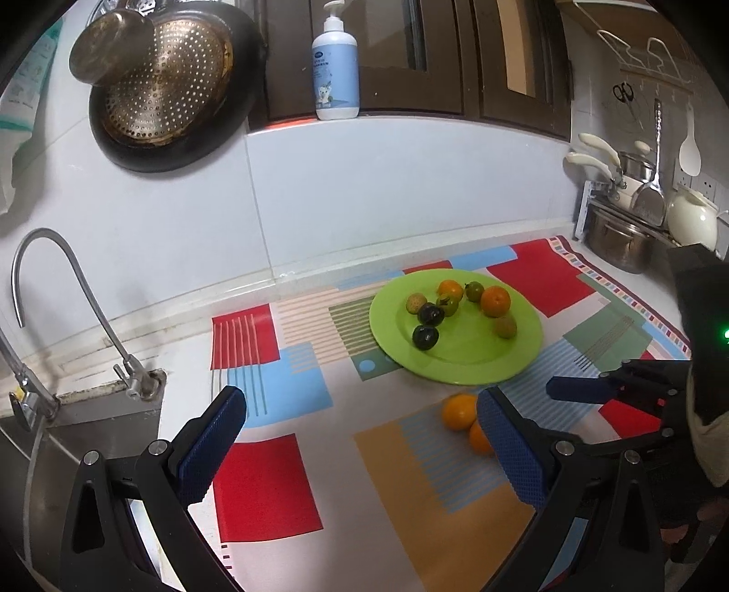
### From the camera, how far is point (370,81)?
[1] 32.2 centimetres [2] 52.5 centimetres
[1]

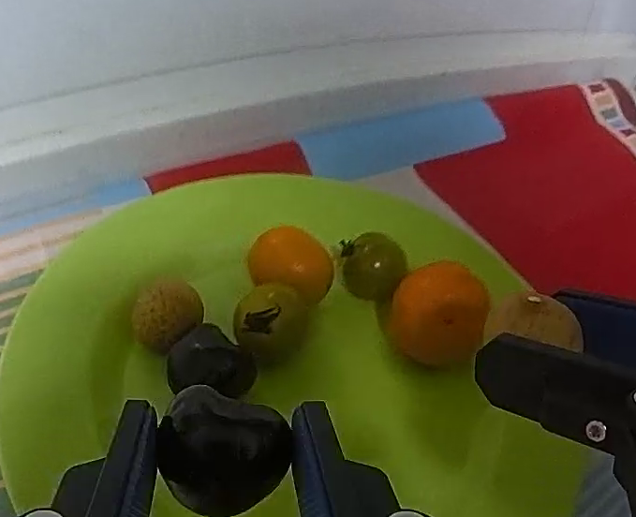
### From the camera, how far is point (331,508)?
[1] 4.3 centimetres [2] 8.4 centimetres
[2]

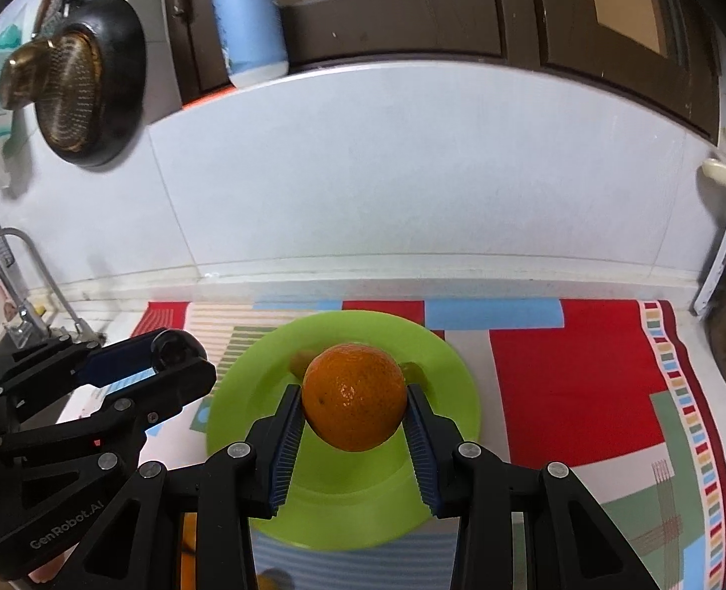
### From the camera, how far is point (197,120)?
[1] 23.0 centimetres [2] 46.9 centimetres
[1]

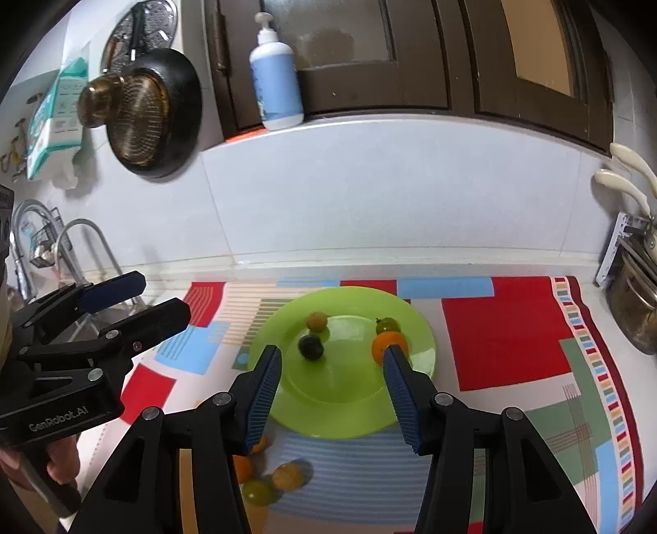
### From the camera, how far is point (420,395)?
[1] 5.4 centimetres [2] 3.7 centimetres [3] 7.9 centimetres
[3]

